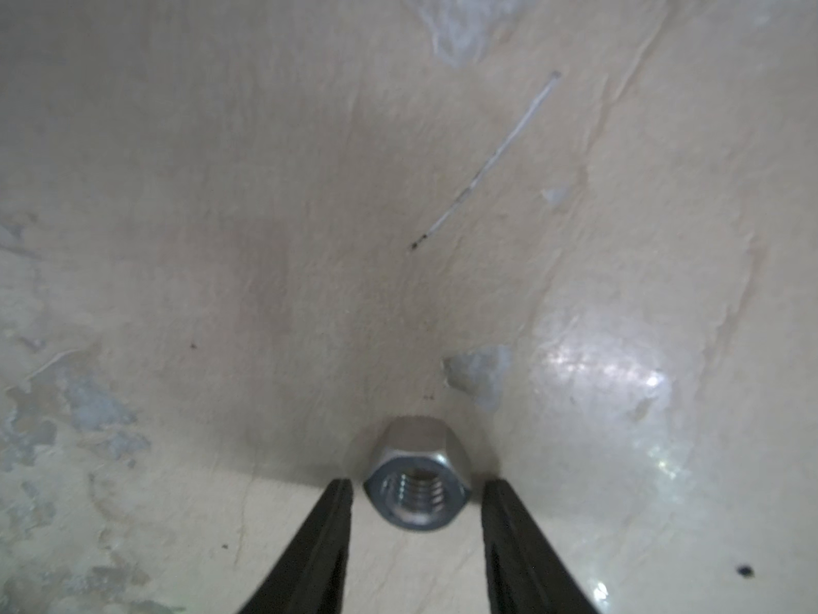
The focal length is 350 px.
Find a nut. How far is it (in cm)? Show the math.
Location: (418, 486)
Opposite edges: (405, 528), (438, 419)
Size in pixels = sqrt((438 - 405)^2 + (528 - 419)^2) = 114 px
Physical size: about 2.7 cm
Distance from the camera = focal length * physical size / size in pixels = 350 * 2.7 / 114 = 8.3 cm
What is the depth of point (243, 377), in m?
0.088
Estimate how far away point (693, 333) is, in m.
0.075
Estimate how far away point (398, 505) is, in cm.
8.7
